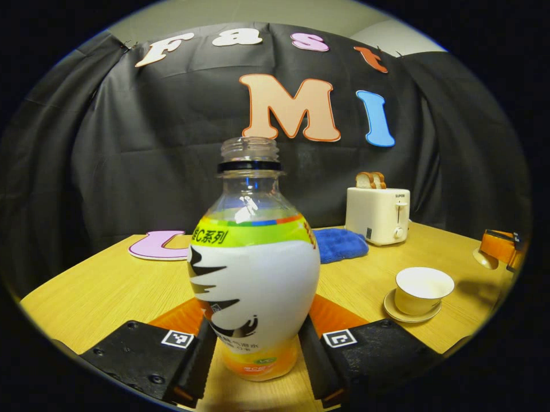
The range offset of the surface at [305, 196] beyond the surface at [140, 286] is 38.6 centimeters.
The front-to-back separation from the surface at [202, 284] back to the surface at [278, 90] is 45.9 centimeters.
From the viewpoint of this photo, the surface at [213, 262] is 6.6 centimeters away.
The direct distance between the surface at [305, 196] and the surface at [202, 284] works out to 56.9 centimeters.
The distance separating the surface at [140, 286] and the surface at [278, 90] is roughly 73.5 centimeters.
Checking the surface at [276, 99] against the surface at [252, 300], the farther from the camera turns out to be the surface at [276, 99].
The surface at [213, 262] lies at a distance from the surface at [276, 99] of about 64.2 centimeters.
